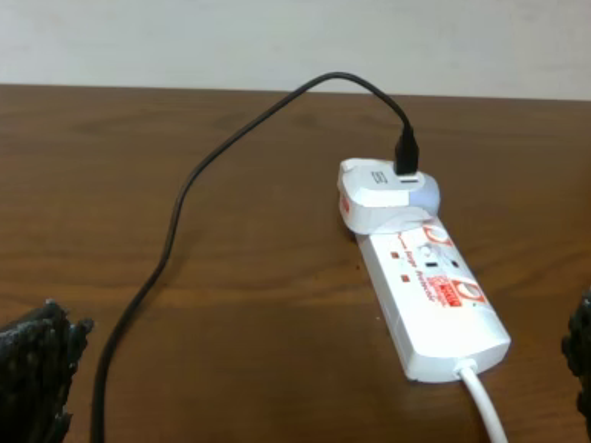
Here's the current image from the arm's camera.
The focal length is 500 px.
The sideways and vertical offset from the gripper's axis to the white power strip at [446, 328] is 7.9 centimeters to the right and 13.3 centimeters down.
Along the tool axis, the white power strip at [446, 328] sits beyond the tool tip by 15.0 centimeters.
